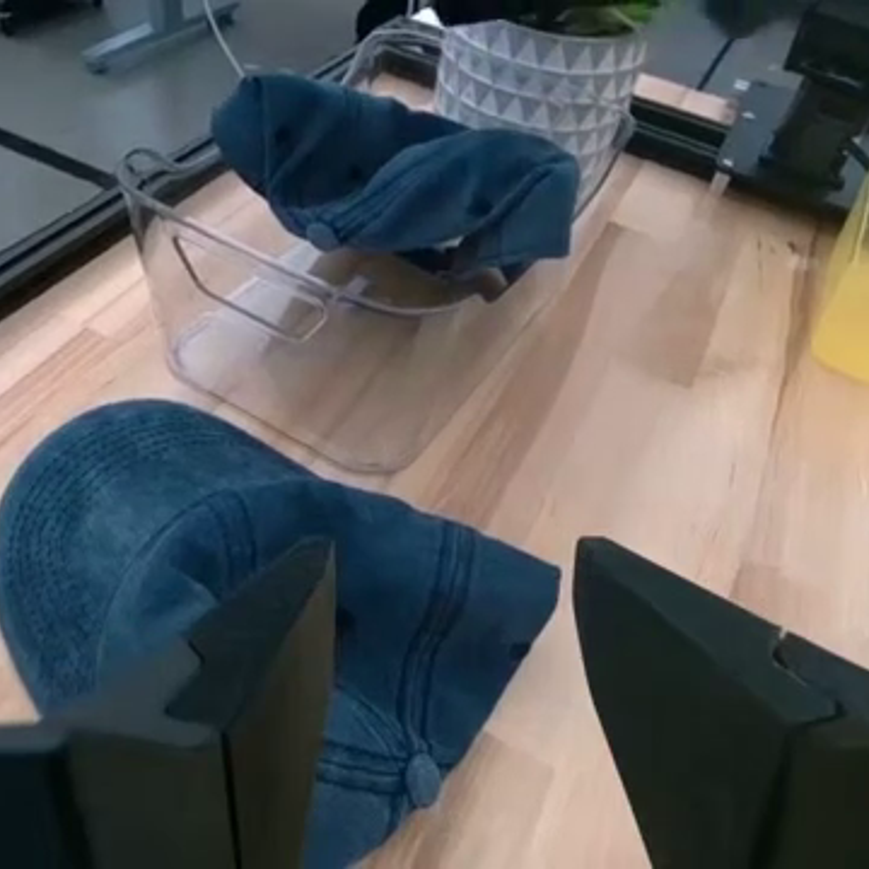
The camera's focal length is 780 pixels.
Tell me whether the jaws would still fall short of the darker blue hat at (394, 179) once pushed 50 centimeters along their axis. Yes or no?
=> No
